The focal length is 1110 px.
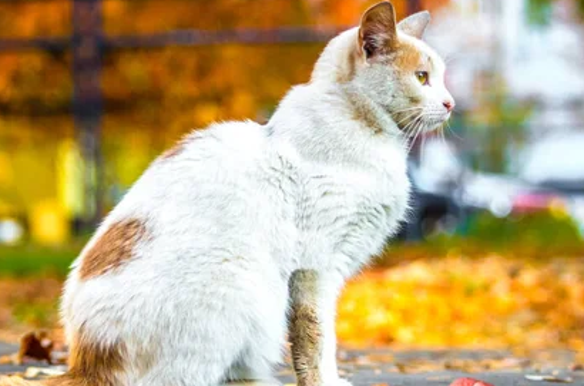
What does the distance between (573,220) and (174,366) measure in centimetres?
1212

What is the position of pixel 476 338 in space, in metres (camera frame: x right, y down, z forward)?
(1.35, 1.06, 8.20)

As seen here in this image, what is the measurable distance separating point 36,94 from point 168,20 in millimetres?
3172

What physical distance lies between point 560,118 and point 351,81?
59.3ft

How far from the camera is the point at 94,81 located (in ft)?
45.5

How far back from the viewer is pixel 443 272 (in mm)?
10307

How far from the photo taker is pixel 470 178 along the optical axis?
27030 mm

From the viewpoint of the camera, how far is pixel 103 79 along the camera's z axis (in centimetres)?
1828

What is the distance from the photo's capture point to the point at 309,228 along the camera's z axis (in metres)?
3.98

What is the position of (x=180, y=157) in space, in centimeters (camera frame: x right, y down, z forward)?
(-40, -13, 402)

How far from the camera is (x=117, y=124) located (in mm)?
18760

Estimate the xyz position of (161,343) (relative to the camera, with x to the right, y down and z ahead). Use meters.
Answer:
(-0.44, 0.51, 3.72)

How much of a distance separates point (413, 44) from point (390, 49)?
0.11 meters

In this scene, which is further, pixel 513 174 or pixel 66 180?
pixel 513 174

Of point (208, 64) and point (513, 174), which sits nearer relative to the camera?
point (208, 64)

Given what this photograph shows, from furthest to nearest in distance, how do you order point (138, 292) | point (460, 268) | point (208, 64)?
point (208, 64)
point (460, 268)
point (138, 292)

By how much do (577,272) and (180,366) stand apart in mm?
7351

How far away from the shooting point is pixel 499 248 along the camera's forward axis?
12873mm

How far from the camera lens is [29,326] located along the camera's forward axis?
28.3 ft

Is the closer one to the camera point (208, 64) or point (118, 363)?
point (118, 363)

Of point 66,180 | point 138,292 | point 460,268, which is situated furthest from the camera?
point 66,180

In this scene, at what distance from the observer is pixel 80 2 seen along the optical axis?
1403cm

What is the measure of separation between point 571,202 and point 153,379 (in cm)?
3027
